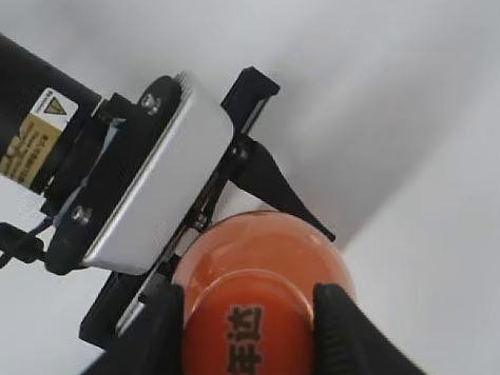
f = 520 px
How far is the cap at x=245, y=353 from the end effector fingertips? I need it in mm.
12
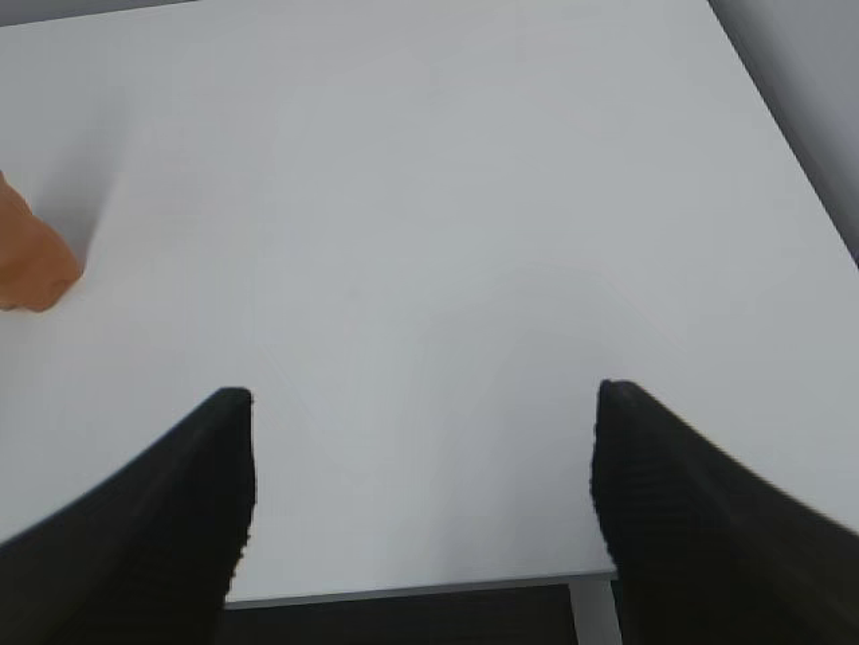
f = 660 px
How far is the bottle at x=27, y=261 from the end effector fingertips? I need it in mm.
415
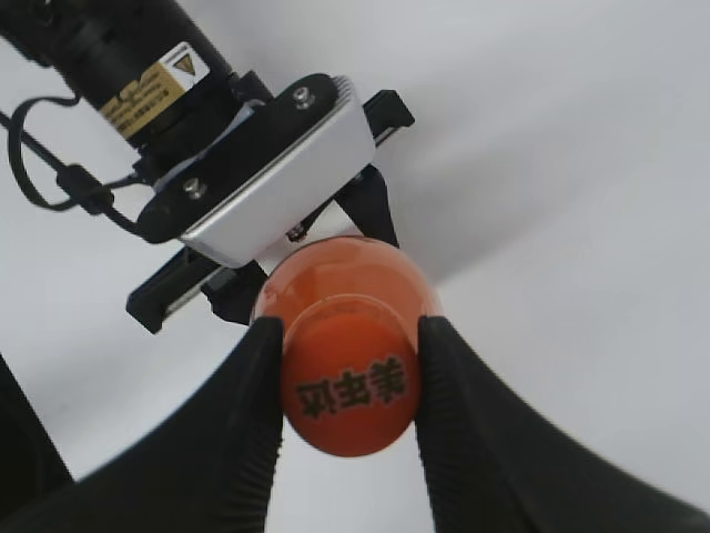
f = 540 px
How far is the cap at x=350, y=389 from the end effector fingertips? I need it in mm.
17
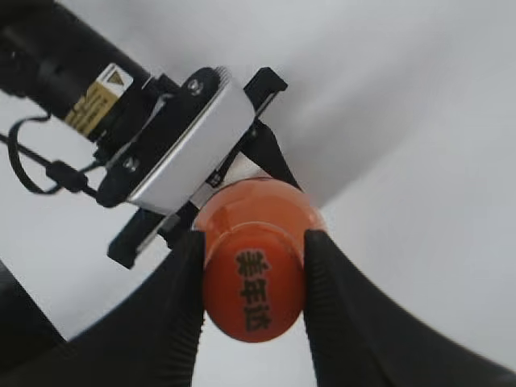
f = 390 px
How far is the orange cap at x=254, y=261 from the end effector fingertips? I need it in mm.
13
